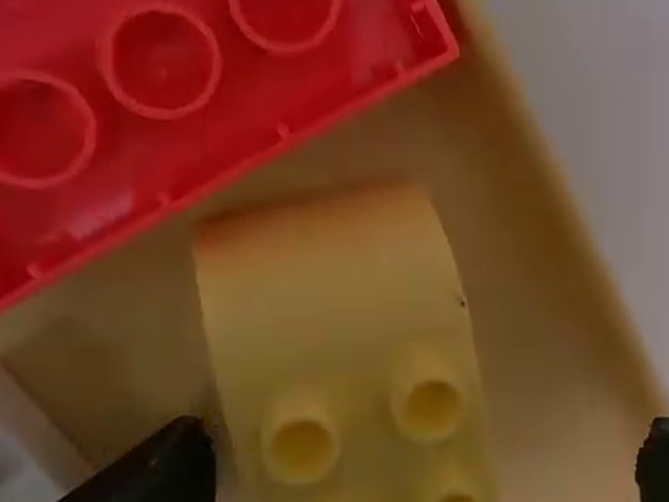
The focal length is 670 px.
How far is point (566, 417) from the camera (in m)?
0.113
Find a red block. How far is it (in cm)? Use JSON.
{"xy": [51, 106], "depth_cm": 7.8}
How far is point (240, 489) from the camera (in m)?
0.100
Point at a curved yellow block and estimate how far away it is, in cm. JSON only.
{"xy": [334, 310], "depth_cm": 8.2}
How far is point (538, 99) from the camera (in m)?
0.101
